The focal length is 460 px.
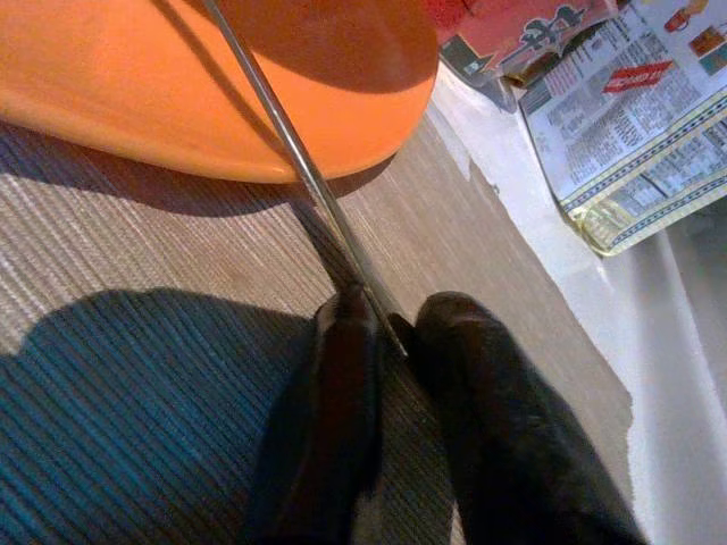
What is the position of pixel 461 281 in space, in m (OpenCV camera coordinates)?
(0.034, 0.005, 0.158)

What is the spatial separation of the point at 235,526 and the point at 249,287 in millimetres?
42

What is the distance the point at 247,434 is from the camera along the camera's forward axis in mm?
77

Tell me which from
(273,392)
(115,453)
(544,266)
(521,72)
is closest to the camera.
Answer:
(115,453)

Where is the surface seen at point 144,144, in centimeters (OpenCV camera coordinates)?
(-3.3, -1.8, 6.9)

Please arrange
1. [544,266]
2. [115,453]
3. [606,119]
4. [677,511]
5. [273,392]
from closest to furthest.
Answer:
[115,453] < [273,392] < [677,511] < [544,266] < [606,119]

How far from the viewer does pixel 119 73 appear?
0.086 metres

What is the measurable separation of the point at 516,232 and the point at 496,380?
0.175m

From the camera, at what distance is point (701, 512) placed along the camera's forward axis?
182mm

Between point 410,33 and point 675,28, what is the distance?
211mm

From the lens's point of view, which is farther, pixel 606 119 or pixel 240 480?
pixel 606 119

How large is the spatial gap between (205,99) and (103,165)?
29 millimetres

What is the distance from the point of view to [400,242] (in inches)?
5.43

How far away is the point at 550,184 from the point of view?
32.5 centimetres

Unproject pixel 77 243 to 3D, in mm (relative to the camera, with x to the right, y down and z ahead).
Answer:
(-44, -4, 71)

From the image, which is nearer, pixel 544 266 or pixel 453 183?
pixel 453 183

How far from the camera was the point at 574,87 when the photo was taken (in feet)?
1.105

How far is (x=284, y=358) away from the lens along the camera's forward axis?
90 millimetres

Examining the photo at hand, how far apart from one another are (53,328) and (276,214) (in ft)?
0.170

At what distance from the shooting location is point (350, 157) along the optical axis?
0.117m

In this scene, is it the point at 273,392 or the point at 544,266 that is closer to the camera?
the point at 273,392

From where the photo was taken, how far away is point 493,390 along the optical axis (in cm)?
6.3
